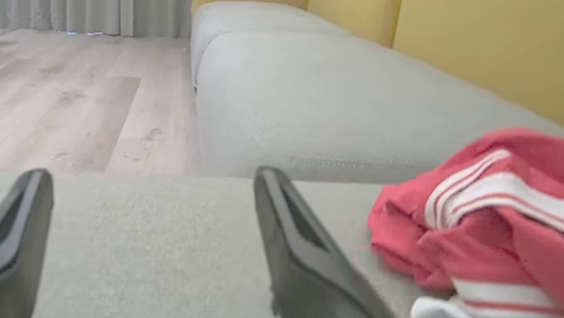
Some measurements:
What's the z-distance of pixel x=67, y=234 from the camera? 0.343 m.
Find the distance between pixel x=527, y=172 and pixel x=67, y=234. 0.289 m.
Depth of pixel x=401, y=137 from the viewer? 0.775 m.
distance from camera to pixel x=228, y=115? 0.879 m.
How long would a straight line from pixel x=401, y=137 to pixel x=254, y=76 be? 0.372 m.
Now determine: pixel x=480, y=206 or pixel x=254, y=76, which is farther from the camera? Pixel x=254, y=76.
Camera distance of pixel x=231, y=287? 0.318 m.
